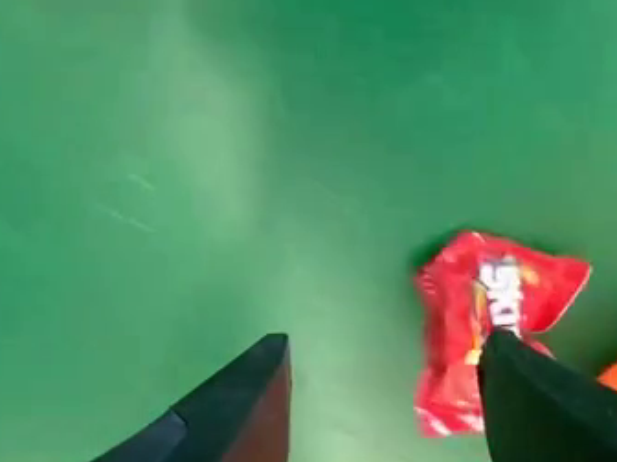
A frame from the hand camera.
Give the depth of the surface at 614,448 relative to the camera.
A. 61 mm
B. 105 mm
A
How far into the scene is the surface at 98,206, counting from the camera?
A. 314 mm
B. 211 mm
B
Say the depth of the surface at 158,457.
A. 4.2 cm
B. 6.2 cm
B
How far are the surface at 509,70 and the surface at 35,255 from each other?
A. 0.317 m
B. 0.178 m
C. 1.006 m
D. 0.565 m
B
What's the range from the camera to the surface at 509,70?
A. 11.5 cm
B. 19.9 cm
B
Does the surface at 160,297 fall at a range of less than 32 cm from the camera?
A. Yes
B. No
A
